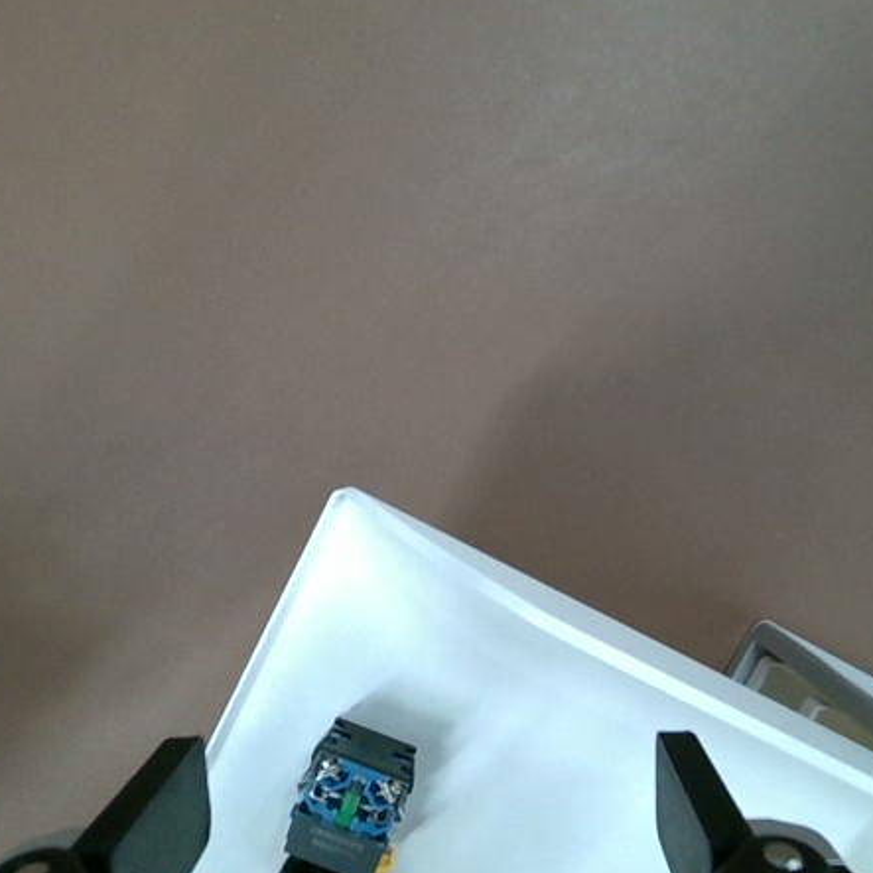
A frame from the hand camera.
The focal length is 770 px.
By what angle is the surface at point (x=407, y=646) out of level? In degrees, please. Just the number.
7

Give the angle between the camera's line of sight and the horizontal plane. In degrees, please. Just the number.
86

